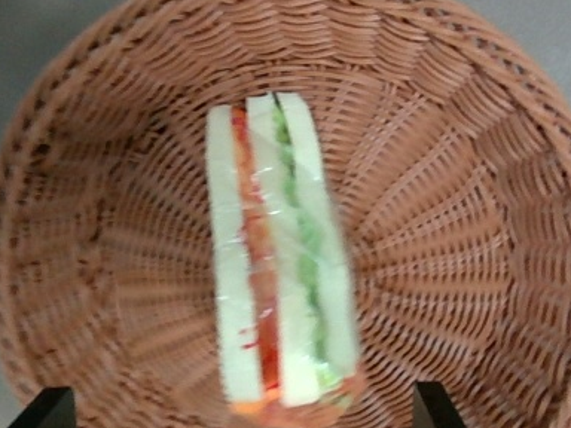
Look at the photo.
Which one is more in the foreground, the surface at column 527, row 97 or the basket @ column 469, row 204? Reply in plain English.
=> Should be the surface at column 527, row 97.
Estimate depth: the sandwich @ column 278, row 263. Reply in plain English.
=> It's 21.3 centimetres away.
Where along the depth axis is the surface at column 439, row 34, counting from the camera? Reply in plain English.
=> I'd say 22.5 centimetres.
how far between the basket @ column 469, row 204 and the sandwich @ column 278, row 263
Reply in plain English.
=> approx 11.7 centimetres
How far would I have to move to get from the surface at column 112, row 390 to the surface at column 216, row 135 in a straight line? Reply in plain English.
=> My estimate is 15.4 centimetres.
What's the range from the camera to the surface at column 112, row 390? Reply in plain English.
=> I'd estimate 31.7 centimetres.
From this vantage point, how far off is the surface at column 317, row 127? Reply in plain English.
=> Somewhere near 27.9 centimetres.
